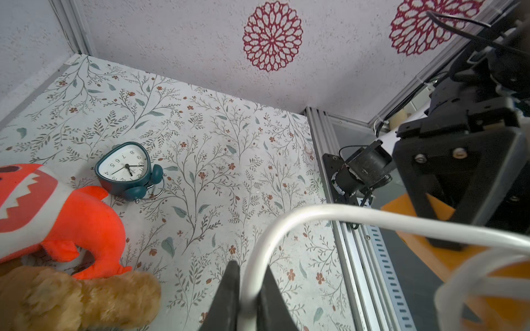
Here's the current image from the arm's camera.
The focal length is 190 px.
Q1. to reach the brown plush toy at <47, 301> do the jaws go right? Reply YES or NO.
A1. NO.

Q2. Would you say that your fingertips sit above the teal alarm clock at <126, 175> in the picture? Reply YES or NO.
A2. NO.

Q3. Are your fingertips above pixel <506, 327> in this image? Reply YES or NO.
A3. YES.

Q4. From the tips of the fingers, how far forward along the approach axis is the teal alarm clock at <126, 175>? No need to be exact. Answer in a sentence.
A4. For the fingertips to be even with the teal alarm clock at <126, 175>, the arm must advance 213 mm.

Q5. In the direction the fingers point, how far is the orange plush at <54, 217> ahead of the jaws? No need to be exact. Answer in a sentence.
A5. Moving straight along its axis, the tool tip reaches the level of the orange plush at <54, 217> after 117 mm.

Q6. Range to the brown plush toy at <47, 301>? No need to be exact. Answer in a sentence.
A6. From where the picture was taken, the brown plush toy at <47, 301> is about 176 mm away.

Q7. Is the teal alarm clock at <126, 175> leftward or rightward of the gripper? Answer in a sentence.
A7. To line up with the teal alarm clock at <126, 175>, the gripper must shift left.

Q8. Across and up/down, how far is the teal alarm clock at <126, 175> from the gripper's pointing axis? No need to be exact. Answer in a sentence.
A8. It's 215 mm left and 72 mm down in the gripper's frame.

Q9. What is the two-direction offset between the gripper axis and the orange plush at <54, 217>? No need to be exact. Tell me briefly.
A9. The gripper should go 249 mm left and 74 mm down.

